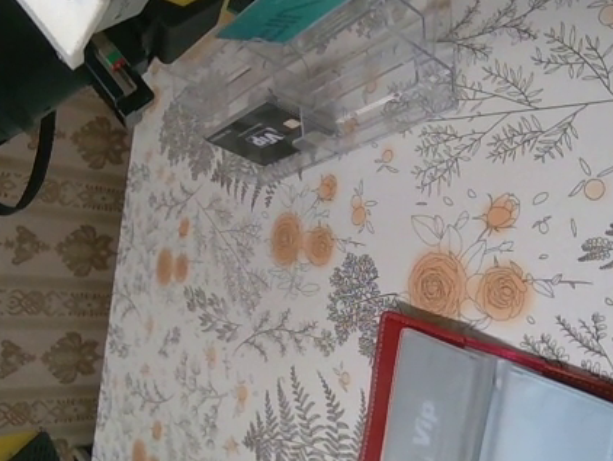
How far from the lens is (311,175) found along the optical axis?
406 millimetres

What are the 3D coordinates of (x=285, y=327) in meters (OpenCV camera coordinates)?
(-0.015, 0.071, 0.412)

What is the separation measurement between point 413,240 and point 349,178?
0.07 metres

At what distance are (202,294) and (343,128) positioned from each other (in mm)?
222

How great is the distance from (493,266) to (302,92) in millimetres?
185

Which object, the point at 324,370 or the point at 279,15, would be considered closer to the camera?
the point at 279,15

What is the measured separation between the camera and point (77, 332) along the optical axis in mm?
753

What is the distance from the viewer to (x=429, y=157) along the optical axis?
1.045 feet

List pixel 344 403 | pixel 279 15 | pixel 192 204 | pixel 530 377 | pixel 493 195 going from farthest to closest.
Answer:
pixel 192 204, pixel 344 403, pixel 279 15, pixel 493 195, pixel 530 377

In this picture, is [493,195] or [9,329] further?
[9,329]

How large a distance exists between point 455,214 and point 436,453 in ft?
0.40

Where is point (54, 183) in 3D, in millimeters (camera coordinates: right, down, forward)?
(-315, -58, 723)

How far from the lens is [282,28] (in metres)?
0.34

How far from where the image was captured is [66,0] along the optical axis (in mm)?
200

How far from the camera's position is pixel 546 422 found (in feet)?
0.78

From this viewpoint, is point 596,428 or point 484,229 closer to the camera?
point 596,428

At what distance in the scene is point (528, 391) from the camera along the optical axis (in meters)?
0.25

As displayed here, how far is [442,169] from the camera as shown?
311mm

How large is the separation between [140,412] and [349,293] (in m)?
0.35

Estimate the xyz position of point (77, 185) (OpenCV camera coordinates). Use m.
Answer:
(-0.292, -0.057, 0.738)

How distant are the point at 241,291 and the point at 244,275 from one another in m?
0.01

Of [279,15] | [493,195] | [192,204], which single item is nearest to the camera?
[493,195]

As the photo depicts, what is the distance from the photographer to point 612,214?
9.16 inches
